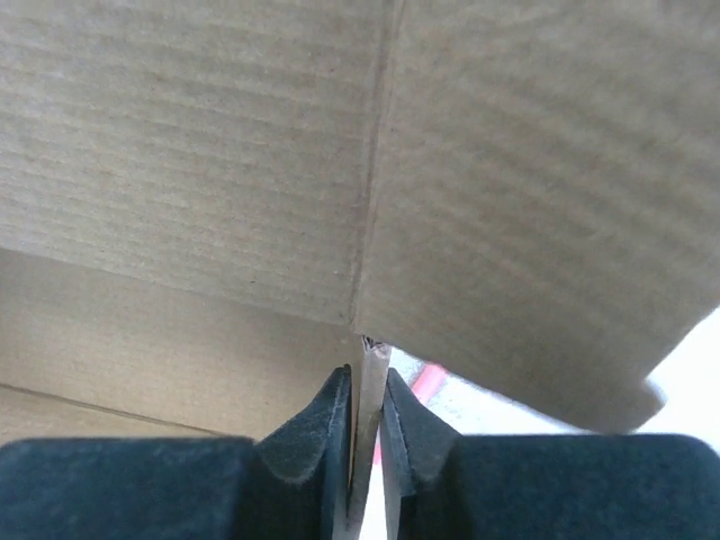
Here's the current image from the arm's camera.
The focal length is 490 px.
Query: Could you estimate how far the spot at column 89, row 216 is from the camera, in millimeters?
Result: about 89 mm
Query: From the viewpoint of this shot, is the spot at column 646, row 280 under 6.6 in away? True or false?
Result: true
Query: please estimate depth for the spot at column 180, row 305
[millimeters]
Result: about 165 mm
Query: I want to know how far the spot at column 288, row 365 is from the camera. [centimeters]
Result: about 17.1 cm
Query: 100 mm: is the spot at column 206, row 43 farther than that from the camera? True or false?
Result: false
